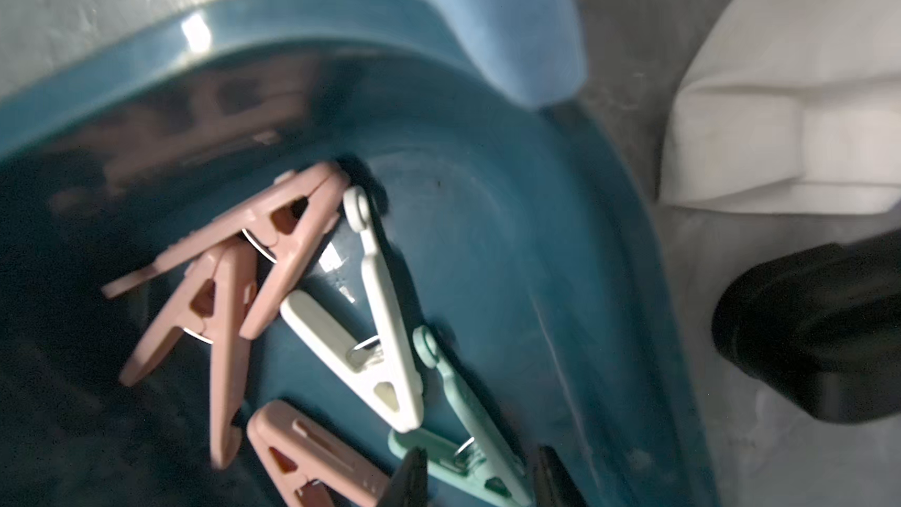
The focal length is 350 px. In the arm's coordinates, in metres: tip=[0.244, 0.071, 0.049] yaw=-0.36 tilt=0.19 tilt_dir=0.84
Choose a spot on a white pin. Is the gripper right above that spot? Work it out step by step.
White pin: at (378, 373)
Going straight down, the gripper lands at: (466, 396)
Error right in the picture: about -0.030 m
Error up in the picture: about 0.009 m
Picture right, in the arm's axes = (cos(yaw), sin(yaw)) = (cos(-0.36), sin(-0.36)) = (0.936, -0.352)
Picture up, in the arm's axes = (-sin(yaw), cos(yaw)) = (0.352, 0.936)
Move = error right * picture right + error up * picture up = -0.030 * (0.936, -0.352) + 0.009 * (0.352, 0.936) = (-0.025, 0.019) m
Goal = tip + move = (0.244, 0.071) + (-0.025, 0.019) = (0.219, 0.090) m
Distance to move = sqrt((-0.025)^2 + 0.019^2) = 0.031 m
Lined up (within 0.02 m)? 0.031 >= 0.02, so no
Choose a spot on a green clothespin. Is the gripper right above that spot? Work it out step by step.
Green clothespin: at (479, 466)
Going straight down, the gripper lands at: (466, 396)
Error right in the picture: about 0.006 m
Error up in the picture: about -0.029 m
Picture right, in the arm's axes = (cos(yaw), sin(yaw)) = (cos(-0.36), sin(-0.36)) = (0.936, -0.352)
Picture up, in the arm's axes = (-sin(yaw), cos(yaw)) = (0.352, 0.936)
Move = error right * picture right + error up * picture up = 0.006 * (0.936, -0.352) + (-0.029) * (0.352, 0.936) = (-0.005, -0.029) m
Goal = tip + move = (0.244, 0.071) + (-0.005, -0.029) = (0.239, 0.042) m
Distance to move = sqrt((-0.005)^2 + (-0.029)^2) = 0.029 m
Lined up (within 0.02 m)? 0.029 >= 0.02, so no
